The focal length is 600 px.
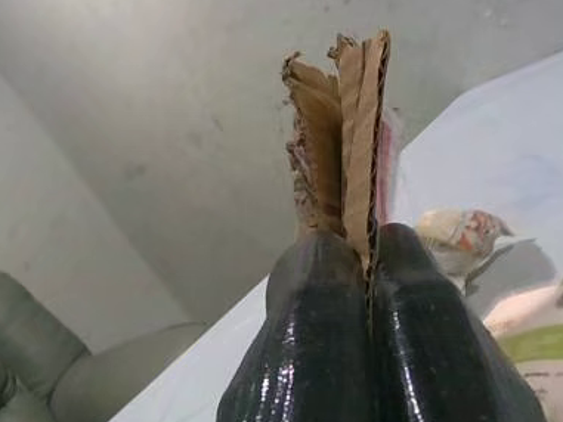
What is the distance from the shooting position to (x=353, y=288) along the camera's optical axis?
0.248 feet

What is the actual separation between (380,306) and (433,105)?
0.863 meters

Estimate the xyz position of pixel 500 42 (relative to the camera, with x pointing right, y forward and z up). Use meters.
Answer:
(0.301, 0.807, 0.232)

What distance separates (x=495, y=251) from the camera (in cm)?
34.1

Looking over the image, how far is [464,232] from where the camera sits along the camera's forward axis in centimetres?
30.8

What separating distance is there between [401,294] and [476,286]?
0.861 feet

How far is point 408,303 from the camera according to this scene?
70 millimetres

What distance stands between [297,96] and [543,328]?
133 millimetres

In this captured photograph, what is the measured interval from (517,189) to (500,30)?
46.3cm

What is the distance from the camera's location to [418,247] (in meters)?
0.091

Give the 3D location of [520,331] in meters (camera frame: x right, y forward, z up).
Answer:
(0.084, 0.205, -0.043)

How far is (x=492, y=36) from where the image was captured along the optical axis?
2.652 feet

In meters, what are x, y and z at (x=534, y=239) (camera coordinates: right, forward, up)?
(0.148, 0.341, -0.017)

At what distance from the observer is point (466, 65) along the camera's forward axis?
84.0 centimetres

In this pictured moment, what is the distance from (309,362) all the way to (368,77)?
0.062 m

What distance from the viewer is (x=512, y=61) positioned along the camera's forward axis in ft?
2.653

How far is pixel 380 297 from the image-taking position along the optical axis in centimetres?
7.4

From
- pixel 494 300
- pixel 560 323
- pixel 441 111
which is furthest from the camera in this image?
pixel 441 111

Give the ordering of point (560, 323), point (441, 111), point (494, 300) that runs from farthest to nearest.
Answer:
1. point (441, 111)
2. point (494, 300)
3. point (560, 323)

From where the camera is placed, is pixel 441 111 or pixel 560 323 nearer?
pixel 560 323

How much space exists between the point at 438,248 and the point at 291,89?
20.3cm

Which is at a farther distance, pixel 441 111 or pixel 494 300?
pixel 441 111
